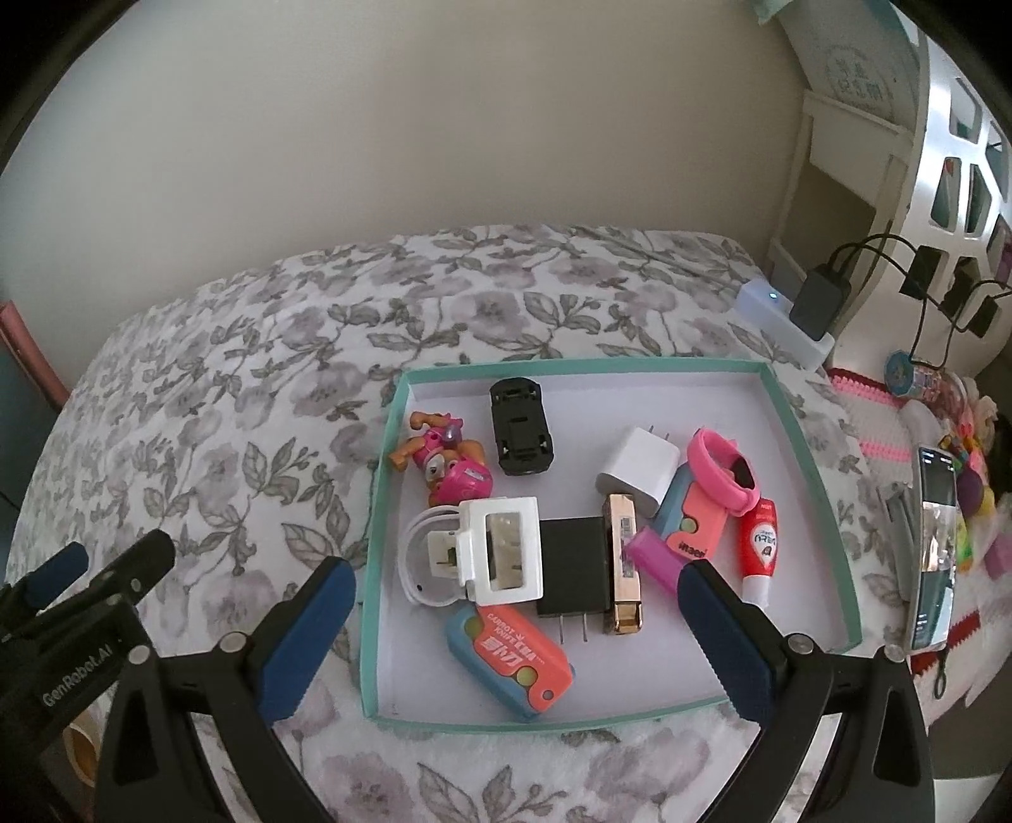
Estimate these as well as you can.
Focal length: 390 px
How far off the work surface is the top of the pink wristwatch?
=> 40 mm
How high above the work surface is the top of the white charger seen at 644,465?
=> 30 mm
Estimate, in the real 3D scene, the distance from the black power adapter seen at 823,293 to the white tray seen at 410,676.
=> 445 mm
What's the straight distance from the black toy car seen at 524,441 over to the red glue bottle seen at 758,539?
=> 161 mm
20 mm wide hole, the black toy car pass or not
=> no
